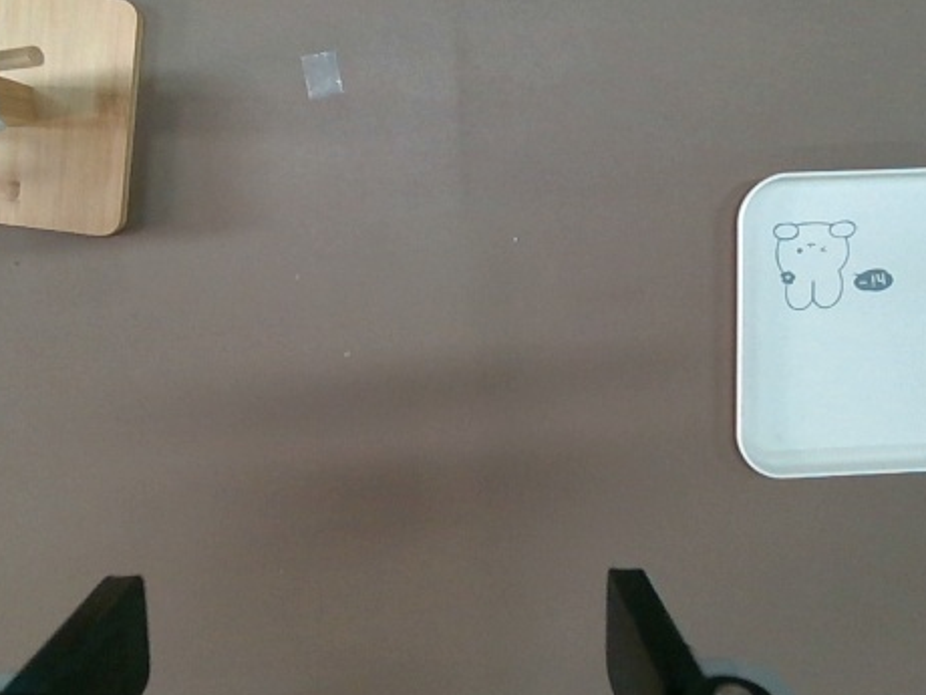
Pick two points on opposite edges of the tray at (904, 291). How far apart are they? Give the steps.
Actual size ≈ 21.8 cm
Opposite edges: (902, 170), (902, 470)
Size in pixels = 470 - 170 = 300 px
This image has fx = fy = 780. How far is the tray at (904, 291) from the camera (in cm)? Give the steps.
Distance = focal length · actual size / size in pixels = 780 · 21.8 / 300 = 56.7 cm
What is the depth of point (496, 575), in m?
0.573
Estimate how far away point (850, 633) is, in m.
0.584
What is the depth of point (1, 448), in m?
0.556
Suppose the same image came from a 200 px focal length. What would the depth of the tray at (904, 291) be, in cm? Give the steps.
Distance = focal length · actual size / size in pixels = 200 · 21.8 / 300 = 14.5 cm
